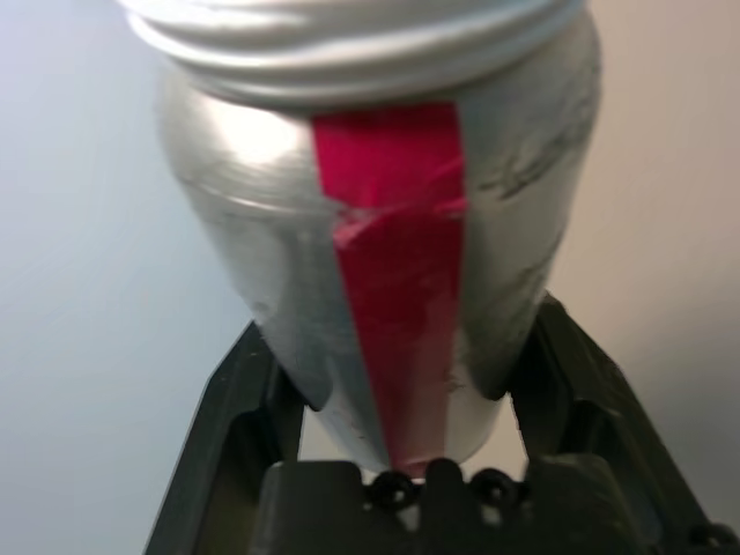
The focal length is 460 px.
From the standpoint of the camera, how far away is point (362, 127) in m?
0.049

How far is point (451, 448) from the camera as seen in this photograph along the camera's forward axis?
0.099 metres

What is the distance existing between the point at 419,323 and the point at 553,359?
3.8 centimetres

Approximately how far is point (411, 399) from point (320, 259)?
3.5 cm

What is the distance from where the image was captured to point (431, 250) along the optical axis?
0.175ft

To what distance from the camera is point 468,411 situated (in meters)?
0.089

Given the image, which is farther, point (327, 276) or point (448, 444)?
point (448, 444)

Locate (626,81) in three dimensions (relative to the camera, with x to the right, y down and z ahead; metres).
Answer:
(0.098, -0.076, 0.174)

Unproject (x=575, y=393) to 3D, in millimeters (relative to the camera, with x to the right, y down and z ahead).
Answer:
(35, 19, 78)

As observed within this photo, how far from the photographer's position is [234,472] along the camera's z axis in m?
0.075

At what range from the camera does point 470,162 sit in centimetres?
5.0

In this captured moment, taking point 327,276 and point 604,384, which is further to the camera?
point 604,384

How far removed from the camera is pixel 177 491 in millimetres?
67

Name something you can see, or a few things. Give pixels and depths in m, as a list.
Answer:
- red label strip (387, 248): 0.052 m

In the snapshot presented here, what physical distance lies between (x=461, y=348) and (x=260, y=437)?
0.040 metres

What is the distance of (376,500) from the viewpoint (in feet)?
0.200

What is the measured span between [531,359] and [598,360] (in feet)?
0.041
